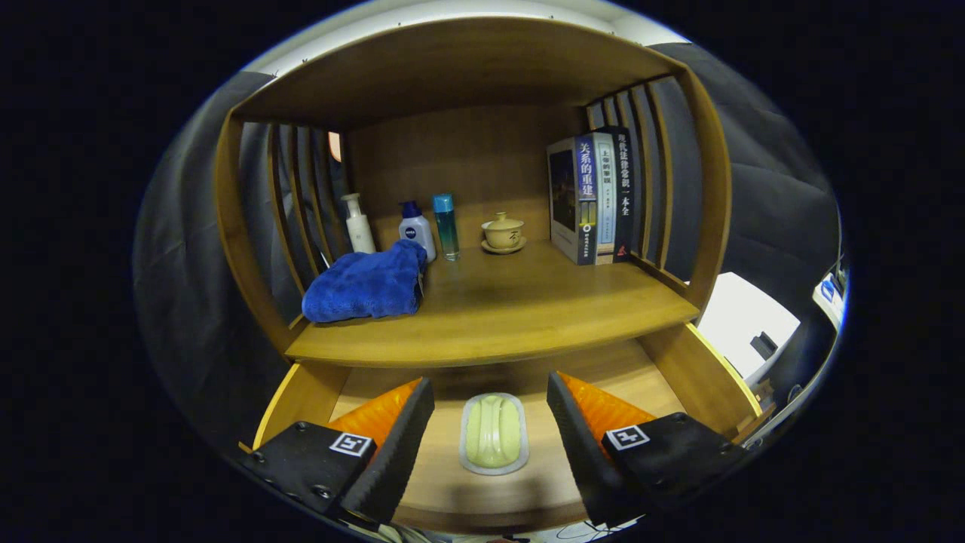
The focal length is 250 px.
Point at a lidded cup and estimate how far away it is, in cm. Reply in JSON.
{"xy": [503, 232], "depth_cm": 43.9}
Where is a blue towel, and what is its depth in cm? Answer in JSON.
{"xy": [367, 286], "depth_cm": 27.1}
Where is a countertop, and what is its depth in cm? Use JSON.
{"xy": [520, 309], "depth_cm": 29.0}
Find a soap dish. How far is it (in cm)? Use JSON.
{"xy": [494, 433], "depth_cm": 22.5}
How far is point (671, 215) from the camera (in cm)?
26.2
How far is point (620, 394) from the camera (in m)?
0.27
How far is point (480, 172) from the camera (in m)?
0.46
